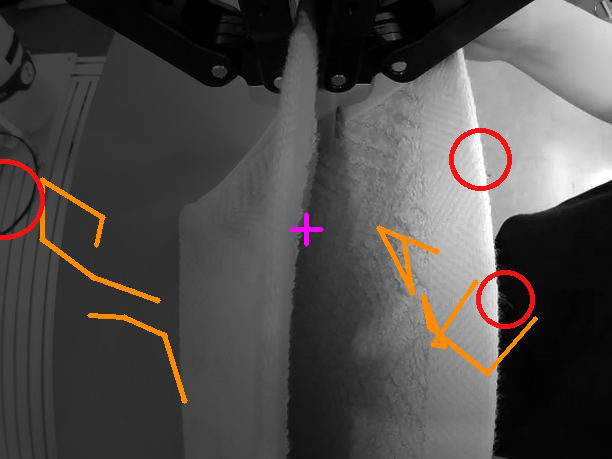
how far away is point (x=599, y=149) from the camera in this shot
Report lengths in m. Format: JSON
{"value_m": 1.86}
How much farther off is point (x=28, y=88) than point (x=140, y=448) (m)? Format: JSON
{"value_m": 0.11}
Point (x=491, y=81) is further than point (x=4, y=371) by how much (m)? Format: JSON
{"value_m": 1.28}
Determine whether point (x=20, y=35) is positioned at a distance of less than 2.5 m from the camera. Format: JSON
{"value": true}
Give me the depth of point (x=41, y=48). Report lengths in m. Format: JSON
{"value_m": 1.45}
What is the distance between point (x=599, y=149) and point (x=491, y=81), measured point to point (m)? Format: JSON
{"value_m": 0.89}
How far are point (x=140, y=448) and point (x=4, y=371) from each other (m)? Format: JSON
{"value_m": 0.33}
